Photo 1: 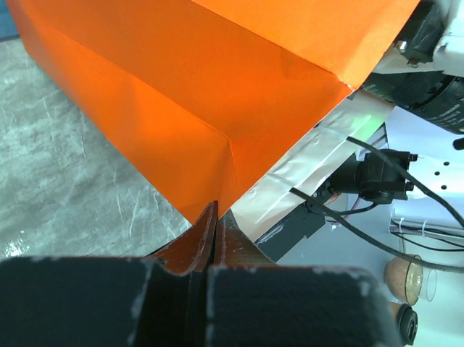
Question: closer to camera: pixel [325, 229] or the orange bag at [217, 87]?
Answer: The orange bag at [217, 87].

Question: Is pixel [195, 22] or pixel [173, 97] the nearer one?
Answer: Pixel [195, 22].

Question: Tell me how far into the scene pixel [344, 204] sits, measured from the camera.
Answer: Around 60.9 centimetres.

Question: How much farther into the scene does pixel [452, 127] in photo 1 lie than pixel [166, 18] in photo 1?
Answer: Around 7.7 centimetres.

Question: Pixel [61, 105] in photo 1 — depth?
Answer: Around 26.6 centimetres.

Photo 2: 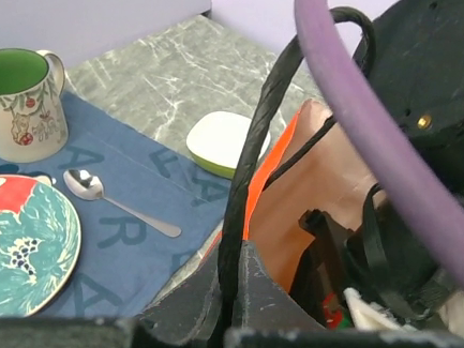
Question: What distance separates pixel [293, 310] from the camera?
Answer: Around 8.4 centimetres.

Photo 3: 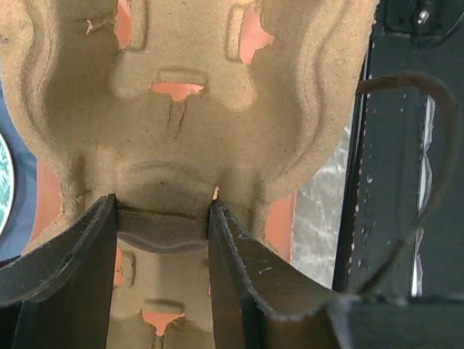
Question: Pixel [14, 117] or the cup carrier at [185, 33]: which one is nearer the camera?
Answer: Pixel [14, 117].

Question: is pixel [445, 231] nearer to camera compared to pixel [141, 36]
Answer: No.

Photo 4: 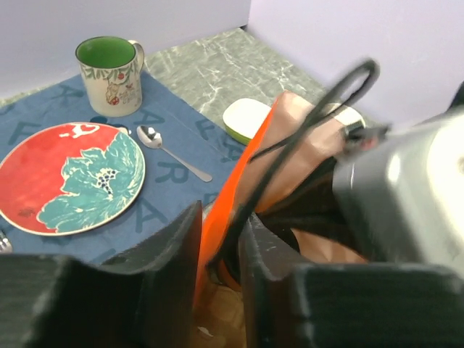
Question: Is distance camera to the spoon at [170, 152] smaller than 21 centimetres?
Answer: No.

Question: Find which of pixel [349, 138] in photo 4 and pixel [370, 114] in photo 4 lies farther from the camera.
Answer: Pixel [370, 114] in photo 4.

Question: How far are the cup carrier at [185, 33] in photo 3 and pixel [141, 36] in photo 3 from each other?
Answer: Around 1.6 centimetres.

